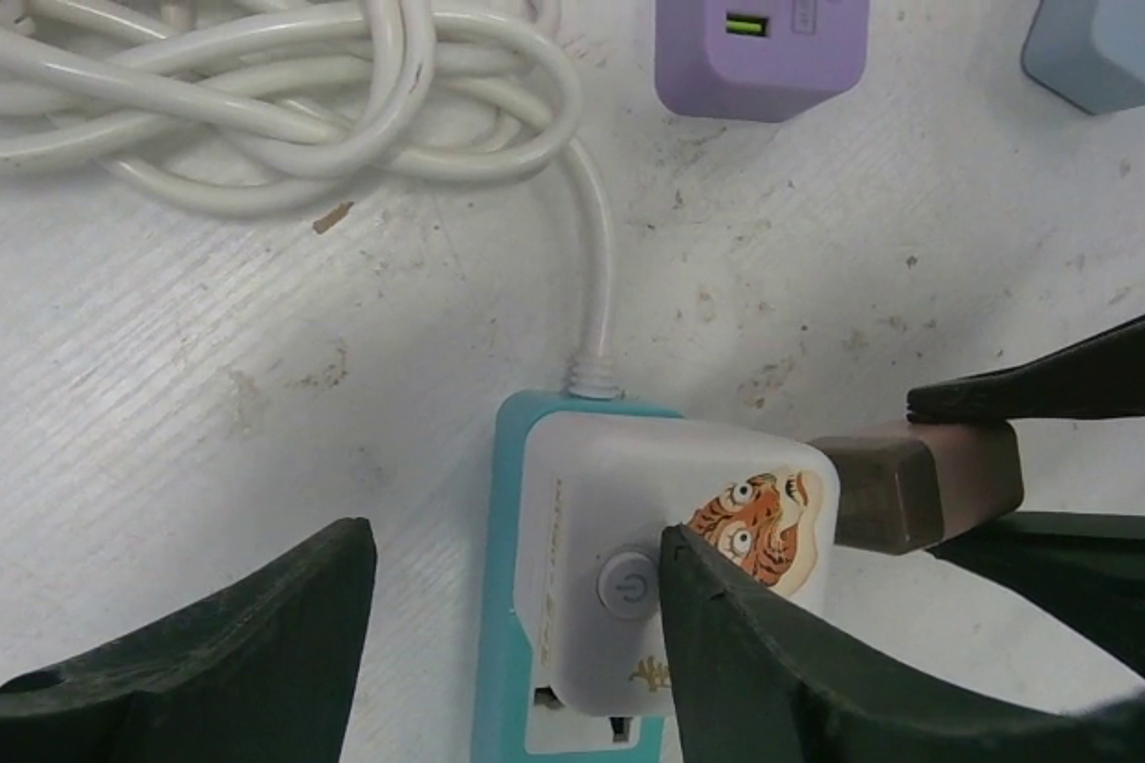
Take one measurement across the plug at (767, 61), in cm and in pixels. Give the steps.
True size ≈ 5.6 cm
Edge pixels: (655, 61), (865, 61)
Size in pixels = 865 − 655 = 210 px
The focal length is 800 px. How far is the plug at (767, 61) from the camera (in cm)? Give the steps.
Distance from the camera = focal length × true size / size in pixels = 800 × 5.6 / 210 = 21.3 cm
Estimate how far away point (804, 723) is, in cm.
6.5
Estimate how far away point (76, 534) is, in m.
0.207
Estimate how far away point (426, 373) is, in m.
0.224
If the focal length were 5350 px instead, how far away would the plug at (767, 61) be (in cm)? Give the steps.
Distance from the camera = focal length × true size / size in pixels = 5350 × 5.6 / 210 = 142.7 cm
